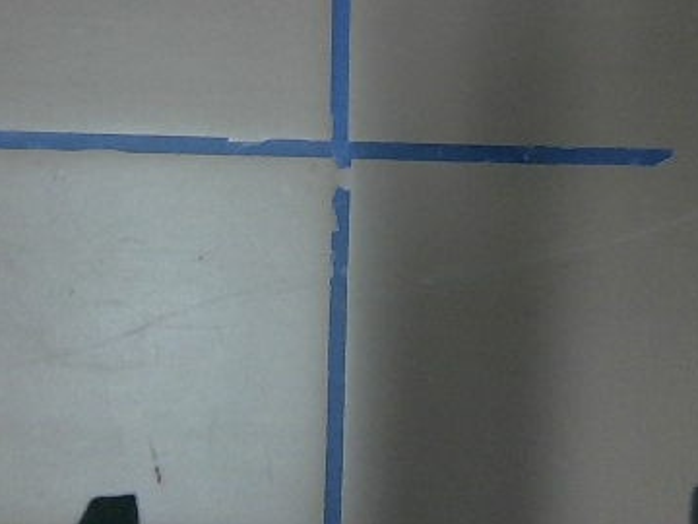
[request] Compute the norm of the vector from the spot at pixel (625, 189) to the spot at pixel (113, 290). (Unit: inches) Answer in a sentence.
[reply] The distance is about 11.6 inches.
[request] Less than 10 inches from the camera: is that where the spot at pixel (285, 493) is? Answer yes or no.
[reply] No
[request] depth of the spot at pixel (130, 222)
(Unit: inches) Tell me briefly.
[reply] About 19.9 inches from the camera.
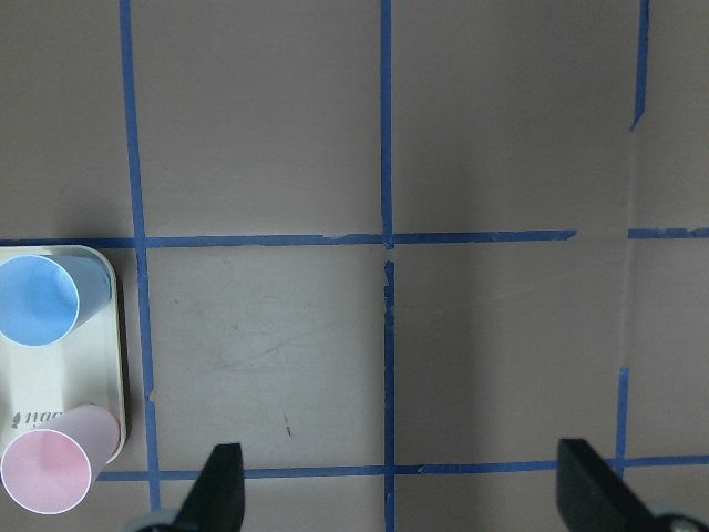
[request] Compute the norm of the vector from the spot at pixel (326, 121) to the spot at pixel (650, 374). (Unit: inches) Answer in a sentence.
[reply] The distance is about 16.2 inches.
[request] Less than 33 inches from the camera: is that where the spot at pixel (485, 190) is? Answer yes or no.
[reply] Yes
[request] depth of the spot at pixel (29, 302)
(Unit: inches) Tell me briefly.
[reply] About 17.9 inches from the camera.
